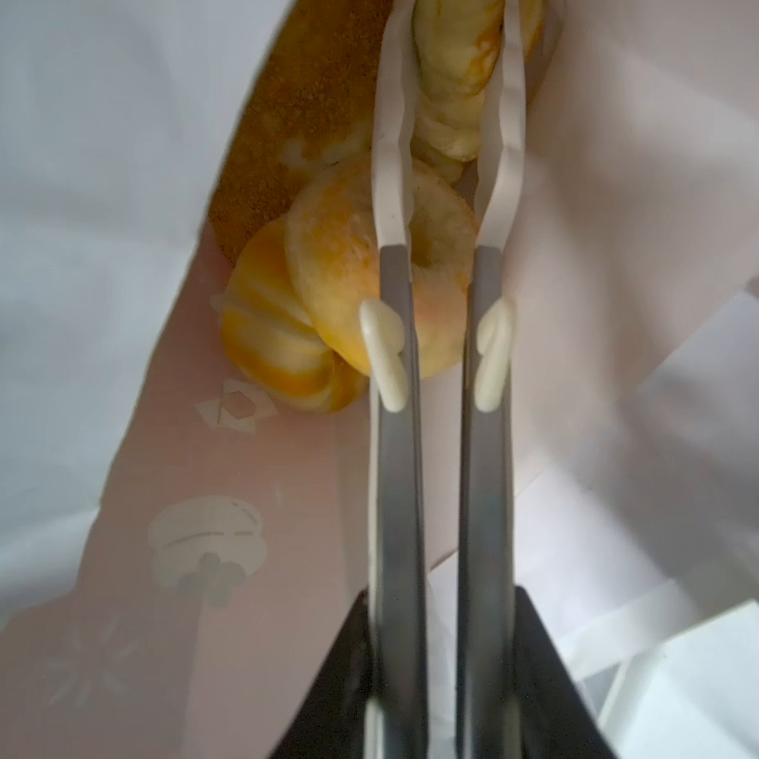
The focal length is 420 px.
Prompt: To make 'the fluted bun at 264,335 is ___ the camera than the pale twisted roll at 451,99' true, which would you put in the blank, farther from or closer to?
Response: Farther from.

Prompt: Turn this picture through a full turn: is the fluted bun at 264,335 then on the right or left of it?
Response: Left.

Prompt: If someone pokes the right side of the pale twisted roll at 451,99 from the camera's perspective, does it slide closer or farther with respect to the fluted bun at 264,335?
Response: Closer.

